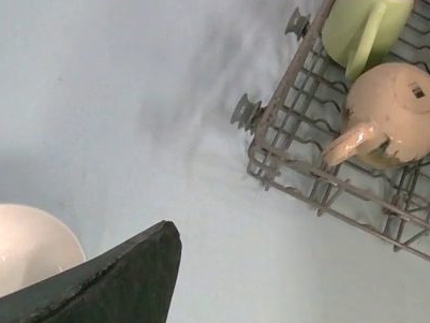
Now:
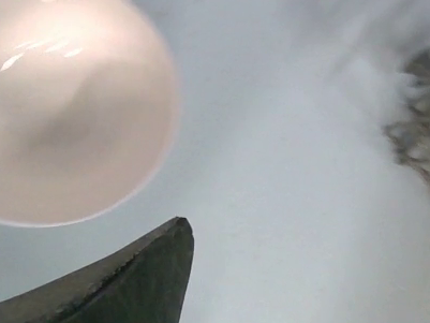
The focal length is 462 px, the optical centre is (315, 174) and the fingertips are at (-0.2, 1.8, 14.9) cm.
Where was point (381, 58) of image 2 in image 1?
[224, 128]
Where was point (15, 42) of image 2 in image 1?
out of view
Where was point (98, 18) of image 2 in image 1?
[7, 226]
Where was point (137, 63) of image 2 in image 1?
[52, 240]
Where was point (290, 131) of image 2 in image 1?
[178, 210]
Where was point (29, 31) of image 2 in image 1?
out of view
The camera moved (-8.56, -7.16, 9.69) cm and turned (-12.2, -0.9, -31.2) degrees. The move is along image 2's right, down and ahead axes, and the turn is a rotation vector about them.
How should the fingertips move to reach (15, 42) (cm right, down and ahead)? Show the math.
Same point in image 1: out of view, so can't triangulate
Depth ≈ 22.6 cm
Right of the camera ≈ -14.8 cm
Down from the camera ≈ -6.6 cm
From the fingertips = (right, down, depth) − fingertips = (-14.8, -6.6, 22.6) − (-0.2, 1.8, 14.9) = (-14.6, -8.4, 7.7) cm
Would closing now pinch that exact spot? no
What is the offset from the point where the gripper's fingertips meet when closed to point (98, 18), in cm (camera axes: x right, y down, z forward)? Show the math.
Same point in image 1: (7, 226)
Lens distortion: small
With the camera's turn undone = (7, 226) rotated by (12.2, 0.9, 31.2) degrees = (51, -38)
Parallax in y = -38 − 18 = -56 px
Pixels from centre = -38 − 174 = -212 px
Depth = (focal length × move down − pixels from centre × move ahead) ÷ parallax = (462 × (-7.16) − (-212) × 9.69) ÷ (-56) = (-3307.92 − (-2054.28)) ÷ (-56) = -1253.64 ÷ (-56) = 22.4 cm
Right of the camera ≈ -10.7 cm
Down from the camera ≈ -7.7 cm
From the fingertips = (right, down, depth) − fingertips = (-10.7, -7.7, 22.4) − (-0.2, 1.8, 14.9) = (-10.5, -9.5, 7.5) cm
Would closing now pinch that exact spot? no
